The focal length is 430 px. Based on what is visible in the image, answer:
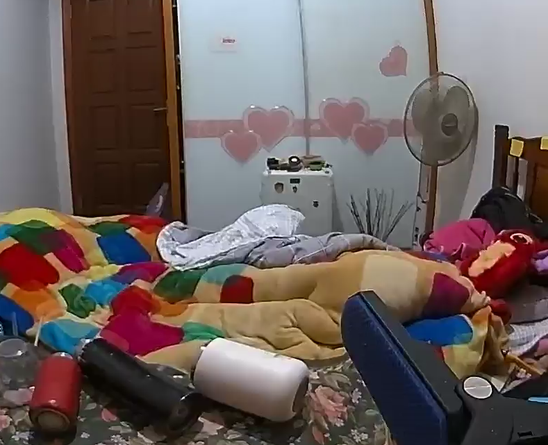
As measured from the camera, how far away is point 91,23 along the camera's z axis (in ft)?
8.722

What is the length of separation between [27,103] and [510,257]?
9.036 feet

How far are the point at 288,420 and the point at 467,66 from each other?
79.12 inches

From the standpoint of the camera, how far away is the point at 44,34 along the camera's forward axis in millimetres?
2541

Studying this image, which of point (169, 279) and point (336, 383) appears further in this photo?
point (169, 279)

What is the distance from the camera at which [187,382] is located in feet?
2.088

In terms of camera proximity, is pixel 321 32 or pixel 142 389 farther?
pixel 321 32

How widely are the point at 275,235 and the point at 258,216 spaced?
20.8cm

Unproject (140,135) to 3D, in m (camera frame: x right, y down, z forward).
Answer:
(-0.930, -0.611, 2.875)

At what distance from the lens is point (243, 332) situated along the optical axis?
2.897 ft

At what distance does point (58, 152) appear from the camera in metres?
2.876

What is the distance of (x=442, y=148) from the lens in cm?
188.5

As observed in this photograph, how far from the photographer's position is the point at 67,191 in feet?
9.711

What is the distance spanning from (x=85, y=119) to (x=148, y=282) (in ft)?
7.341

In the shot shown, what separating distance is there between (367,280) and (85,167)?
2.628 metres

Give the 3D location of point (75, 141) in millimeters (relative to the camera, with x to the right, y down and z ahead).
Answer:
(-1444, -591, 2868)

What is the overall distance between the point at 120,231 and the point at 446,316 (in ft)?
3.216

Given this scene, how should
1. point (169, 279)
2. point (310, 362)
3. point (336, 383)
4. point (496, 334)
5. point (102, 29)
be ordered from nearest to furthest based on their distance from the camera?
1. point (336, 383)
2. point (310, 362)
3. point (496, 334)
4. point (169, 279)
5. point (102, 29)

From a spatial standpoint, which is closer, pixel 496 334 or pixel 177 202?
pixel 496 334

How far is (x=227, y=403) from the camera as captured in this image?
518 millimetres

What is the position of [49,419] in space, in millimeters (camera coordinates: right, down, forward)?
(-251, 249, 429)

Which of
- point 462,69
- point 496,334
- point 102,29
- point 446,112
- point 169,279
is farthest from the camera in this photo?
point 102,29

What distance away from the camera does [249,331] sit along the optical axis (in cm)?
88.1
